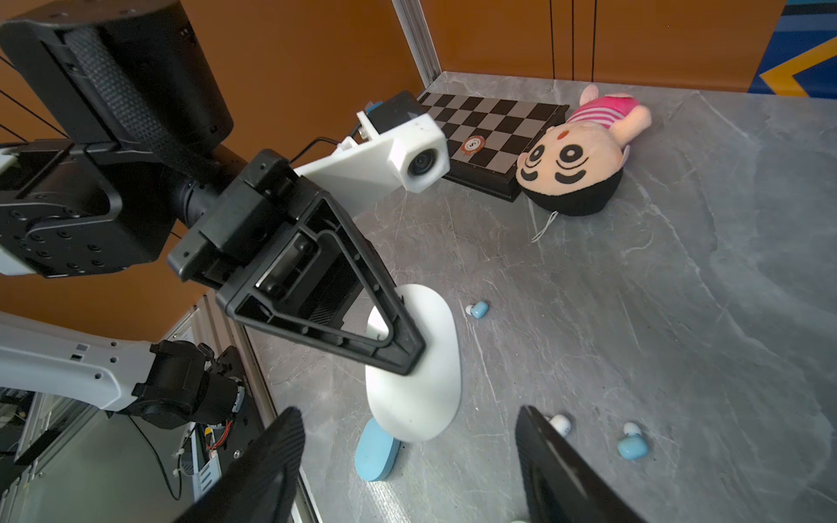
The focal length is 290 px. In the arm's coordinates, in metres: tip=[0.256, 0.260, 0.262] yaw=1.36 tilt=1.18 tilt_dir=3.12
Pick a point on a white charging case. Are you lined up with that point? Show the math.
White charging case: pixel (419, 408)
Where the gripper would land, going straight down: (432, 432)
Gap right in the image ≈ -0.004 m
Gap up in the image ≈ 0.007 m
Image right, in the arm's axes = (cos(yaw), sin(yaw)) = (cos(1.36), sin(1.36)) = (0.209, 0.978)
Image up, in the arm's axes = (-sin(yaw), cos(yaw)) = (-0.978, 0.209)
Move = gap right * image right + gap up * image up = -0.004 * (0.209, 0.978) + 0.007 * (-0.978, 0.209) = (-0.008, -0.002) m
Goal = tip + move = (0.256, 0.260) + (-0.008, -0.002) = (0.248, 0.258) m
Length of the move = sqrt((-0.008)^2 + (-0.002)^2) = 0.008 m
Lined up (within 0.02 m)? 0.008 < 0.02, so yes
